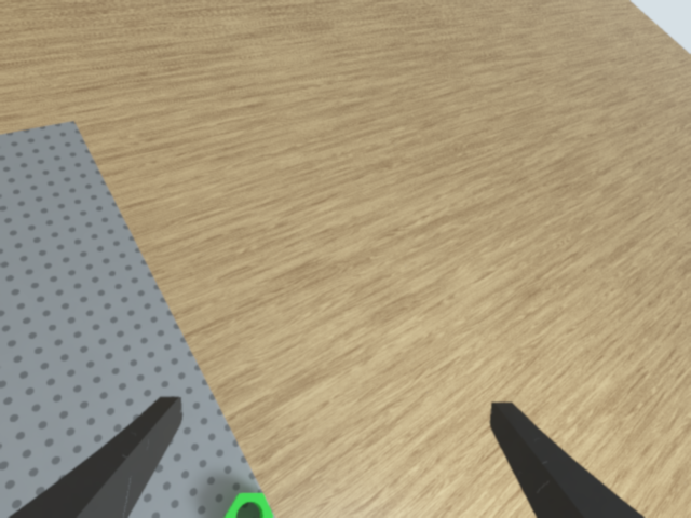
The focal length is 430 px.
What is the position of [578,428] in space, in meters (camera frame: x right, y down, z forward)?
(0.738, 0.540, 1.378)

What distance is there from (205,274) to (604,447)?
4.419ft

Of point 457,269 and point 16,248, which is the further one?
point 457,269

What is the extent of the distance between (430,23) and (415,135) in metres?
0.900

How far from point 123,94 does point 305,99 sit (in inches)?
25.82

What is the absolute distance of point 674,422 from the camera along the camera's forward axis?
59.19 inches

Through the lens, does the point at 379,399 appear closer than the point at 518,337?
Yes

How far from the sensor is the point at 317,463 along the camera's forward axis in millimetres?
1104

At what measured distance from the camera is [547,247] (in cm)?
174.5

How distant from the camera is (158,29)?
5.559ft

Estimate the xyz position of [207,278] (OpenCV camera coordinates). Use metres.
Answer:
(-0.399, 0.058, 1.257)

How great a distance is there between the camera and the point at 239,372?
3.790 ft

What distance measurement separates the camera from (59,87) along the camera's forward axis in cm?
142.8

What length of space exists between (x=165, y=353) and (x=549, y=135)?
2.213 meters

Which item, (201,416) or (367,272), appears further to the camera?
(367,272)

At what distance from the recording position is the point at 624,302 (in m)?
1.721

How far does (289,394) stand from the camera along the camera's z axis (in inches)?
45.94
